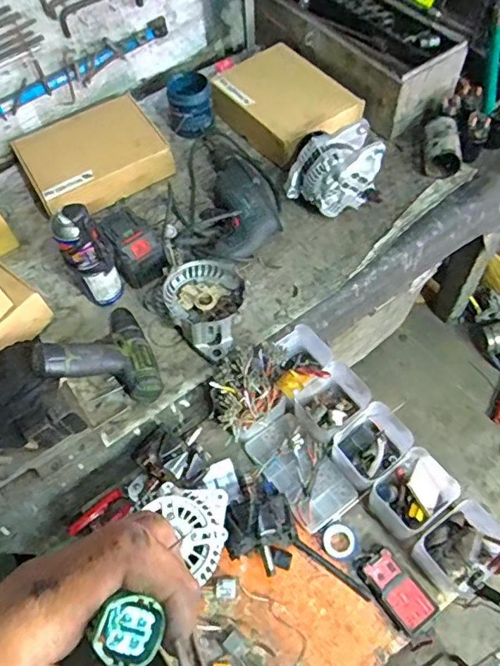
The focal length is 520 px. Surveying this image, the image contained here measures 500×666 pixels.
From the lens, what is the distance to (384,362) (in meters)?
1.505

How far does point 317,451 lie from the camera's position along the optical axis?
0.838 metres

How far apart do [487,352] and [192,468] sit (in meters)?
1.043

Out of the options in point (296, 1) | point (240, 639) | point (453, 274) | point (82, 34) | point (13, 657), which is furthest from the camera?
point (453, 274)

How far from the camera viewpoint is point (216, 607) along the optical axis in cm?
76.4

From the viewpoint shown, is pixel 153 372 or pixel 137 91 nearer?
pixel 153 372

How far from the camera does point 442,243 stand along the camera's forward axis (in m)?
1.042

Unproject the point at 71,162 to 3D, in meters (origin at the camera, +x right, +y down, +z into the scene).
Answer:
(-0.355, -0.338, 1.031)

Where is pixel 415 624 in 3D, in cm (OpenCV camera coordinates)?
(22.9, 40.3, 71.8)

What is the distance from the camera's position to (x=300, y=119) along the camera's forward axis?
3.696 feet

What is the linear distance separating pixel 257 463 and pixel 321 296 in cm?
31.9

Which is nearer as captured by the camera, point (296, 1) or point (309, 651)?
point (309, 651)

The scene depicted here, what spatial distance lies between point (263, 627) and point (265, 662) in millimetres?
43

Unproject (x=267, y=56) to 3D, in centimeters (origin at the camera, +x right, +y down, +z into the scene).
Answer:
(4.1, -63.6, 119.4)

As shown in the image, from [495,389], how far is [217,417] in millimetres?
983

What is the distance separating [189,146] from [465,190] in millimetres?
591

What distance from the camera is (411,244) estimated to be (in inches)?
39.02

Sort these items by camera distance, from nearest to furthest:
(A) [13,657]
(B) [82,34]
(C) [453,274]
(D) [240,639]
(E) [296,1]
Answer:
(A) [13,657] → (D) [240,639] → (B) [82,34] → (E) [296,1] → (C) [453,274]

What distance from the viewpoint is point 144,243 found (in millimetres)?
891

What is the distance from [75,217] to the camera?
2.469ft

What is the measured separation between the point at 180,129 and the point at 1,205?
417 millimetres

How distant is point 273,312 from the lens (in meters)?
0.926
